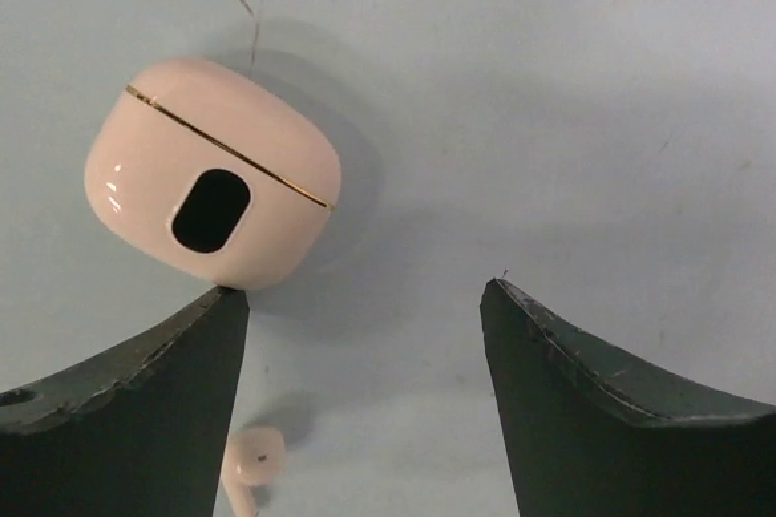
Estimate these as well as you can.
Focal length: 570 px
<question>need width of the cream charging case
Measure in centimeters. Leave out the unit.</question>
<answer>5.1</answer>
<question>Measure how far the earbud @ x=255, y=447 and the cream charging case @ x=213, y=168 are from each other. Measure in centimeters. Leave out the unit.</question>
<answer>8.4</answer>
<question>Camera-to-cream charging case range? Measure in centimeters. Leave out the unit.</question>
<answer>12.1</answer>
